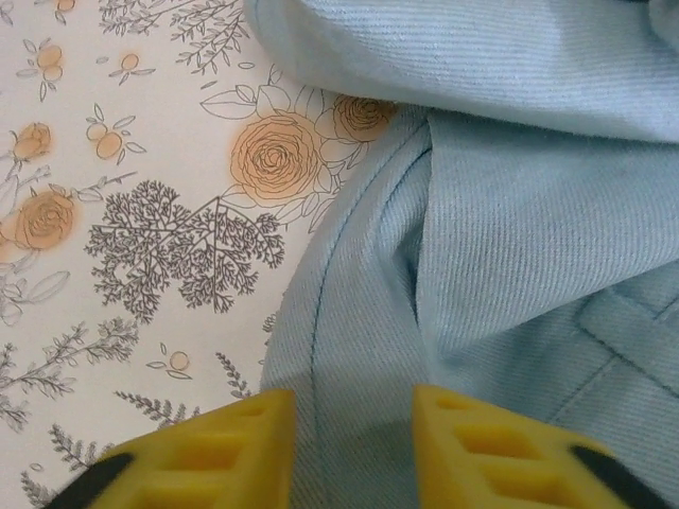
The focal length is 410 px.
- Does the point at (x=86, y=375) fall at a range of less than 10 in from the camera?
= Yes
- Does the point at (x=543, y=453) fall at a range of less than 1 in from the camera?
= No
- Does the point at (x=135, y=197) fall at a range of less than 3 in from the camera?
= No
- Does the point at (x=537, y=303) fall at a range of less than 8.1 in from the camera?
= Yes
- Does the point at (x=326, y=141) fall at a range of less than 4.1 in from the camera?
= No
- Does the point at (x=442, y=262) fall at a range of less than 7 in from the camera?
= Yes
